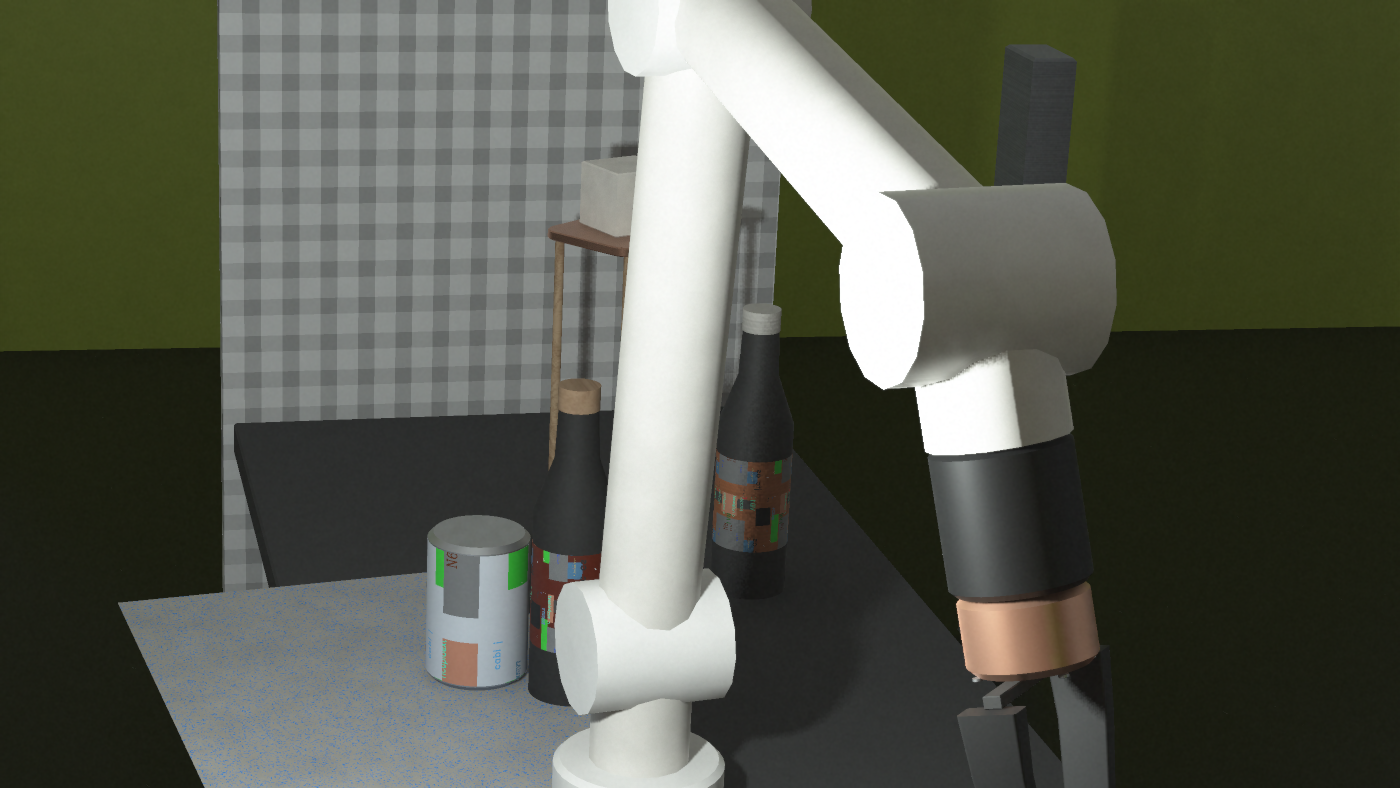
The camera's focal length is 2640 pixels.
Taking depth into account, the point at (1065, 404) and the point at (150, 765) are 2.17 m apart.
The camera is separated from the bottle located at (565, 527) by 1.84 m.
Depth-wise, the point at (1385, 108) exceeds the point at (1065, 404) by 3.92 m.
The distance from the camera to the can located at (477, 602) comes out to 1.88 m.
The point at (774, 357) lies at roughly 2.05 m from the camera.
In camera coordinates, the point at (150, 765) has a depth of 3.13 m.
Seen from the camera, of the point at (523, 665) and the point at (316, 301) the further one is the point at (316, 301).
